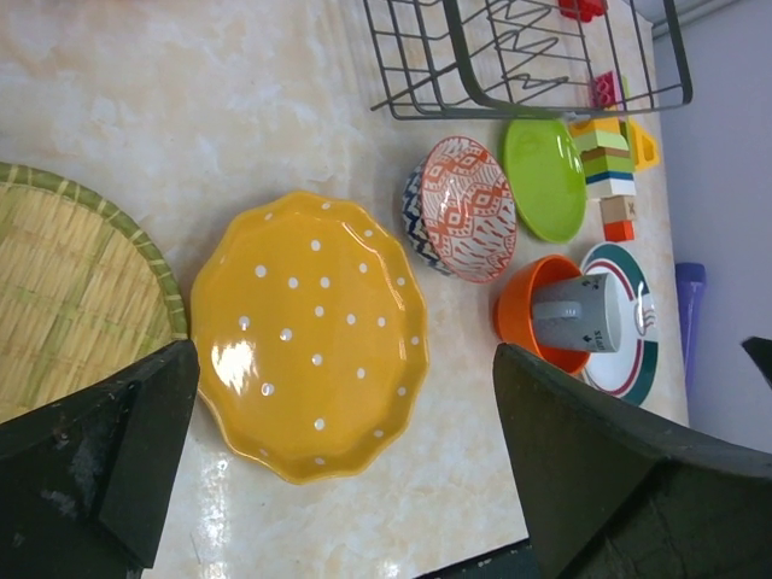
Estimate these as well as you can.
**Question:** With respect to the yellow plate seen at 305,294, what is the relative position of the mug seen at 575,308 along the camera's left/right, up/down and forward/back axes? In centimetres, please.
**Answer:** right 22.4 centimeters, then down 1.2 centimeters, then forward 7.7 centimeters

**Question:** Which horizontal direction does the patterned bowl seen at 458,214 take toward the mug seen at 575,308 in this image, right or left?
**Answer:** right

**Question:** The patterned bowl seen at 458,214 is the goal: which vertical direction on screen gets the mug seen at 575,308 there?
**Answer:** up

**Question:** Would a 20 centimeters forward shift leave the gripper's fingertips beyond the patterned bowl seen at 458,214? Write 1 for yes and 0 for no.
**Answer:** 0

